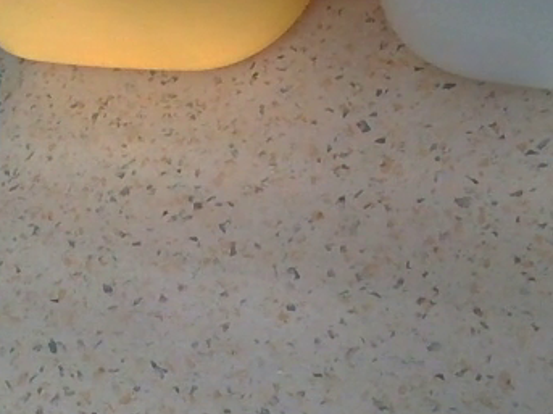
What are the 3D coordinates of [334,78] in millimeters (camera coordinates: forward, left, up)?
(214, -19, 42)

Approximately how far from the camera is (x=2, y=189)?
0.776 ft

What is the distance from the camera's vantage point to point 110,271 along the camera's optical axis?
20.8 centimetres

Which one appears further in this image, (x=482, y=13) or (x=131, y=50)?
(x=131, y=50)

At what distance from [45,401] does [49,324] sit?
0.085ft

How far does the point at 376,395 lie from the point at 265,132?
0.305 ft

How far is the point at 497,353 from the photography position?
0.165 meters

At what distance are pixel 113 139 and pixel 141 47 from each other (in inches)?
1.48

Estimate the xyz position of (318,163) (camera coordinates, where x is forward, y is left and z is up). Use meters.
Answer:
(0.203, -0.013, 0.013)

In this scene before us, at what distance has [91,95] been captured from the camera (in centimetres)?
24.2

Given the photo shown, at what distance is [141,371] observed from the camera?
0.626ft

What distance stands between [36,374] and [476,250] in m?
0.143

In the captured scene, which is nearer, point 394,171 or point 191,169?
point 394,171

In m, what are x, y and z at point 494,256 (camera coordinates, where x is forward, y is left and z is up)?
(0.176, -0.060, -0.014)

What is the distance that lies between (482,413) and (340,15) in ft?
0.452

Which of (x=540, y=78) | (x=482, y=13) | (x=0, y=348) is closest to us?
(x=482, y=13)

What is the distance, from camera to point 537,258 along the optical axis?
0.172 m

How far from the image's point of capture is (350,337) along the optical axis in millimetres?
177

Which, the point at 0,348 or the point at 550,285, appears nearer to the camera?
the point at 550,285

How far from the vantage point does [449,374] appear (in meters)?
0.166

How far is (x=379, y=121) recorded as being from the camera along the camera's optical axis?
0.665ft

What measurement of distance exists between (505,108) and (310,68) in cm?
6.4

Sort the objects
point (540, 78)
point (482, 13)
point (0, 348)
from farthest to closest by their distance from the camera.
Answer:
point (0, 348) → point (540, 78) → point (482, 13)
